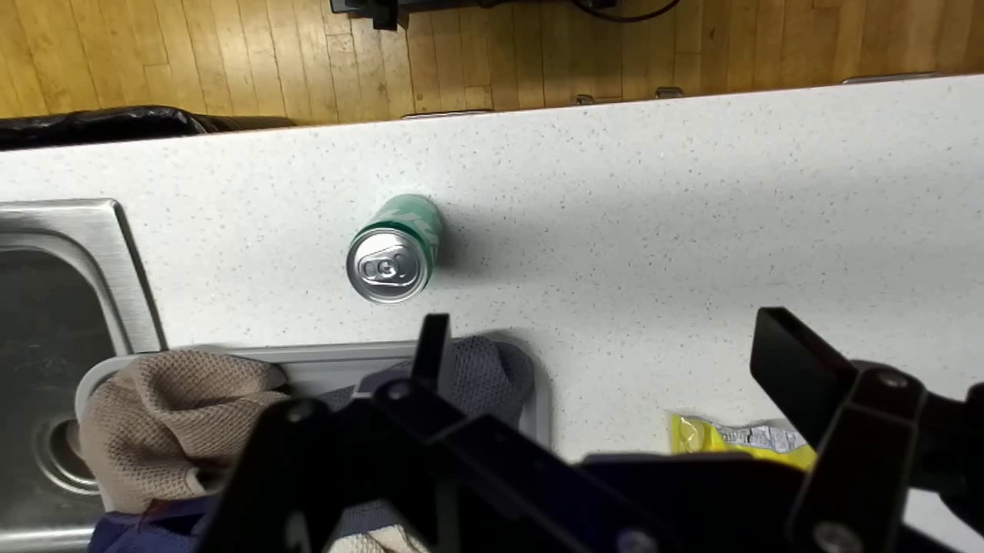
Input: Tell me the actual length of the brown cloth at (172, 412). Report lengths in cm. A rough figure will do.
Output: Best guess, 17 centimeters.
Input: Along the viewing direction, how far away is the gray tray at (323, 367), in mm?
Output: 497 millimeters from the camera.
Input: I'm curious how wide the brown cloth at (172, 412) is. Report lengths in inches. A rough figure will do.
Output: roughly 5 inches
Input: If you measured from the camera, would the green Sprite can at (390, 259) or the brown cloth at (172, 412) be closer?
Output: The green Sprite can, by the look of it.
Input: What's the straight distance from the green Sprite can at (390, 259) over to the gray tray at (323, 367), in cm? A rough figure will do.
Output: I'd say 18 centimeters.
